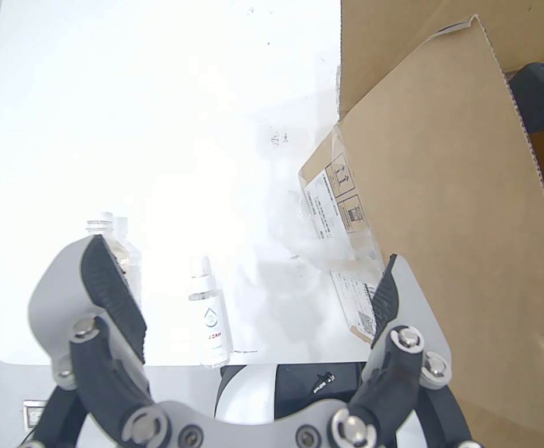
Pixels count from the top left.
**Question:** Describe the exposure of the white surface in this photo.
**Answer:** Very bright and overexposed

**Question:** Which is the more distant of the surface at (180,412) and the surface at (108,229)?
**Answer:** the surface at (108,229)

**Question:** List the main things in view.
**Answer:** Gripper fingers, clear bottles, cardboard box, white tabletop

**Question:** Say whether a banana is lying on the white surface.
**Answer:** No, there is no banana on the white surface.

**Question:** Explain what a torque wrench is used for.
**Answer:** A torque wrench is used to tighten bolts or nuts to a specific torque.

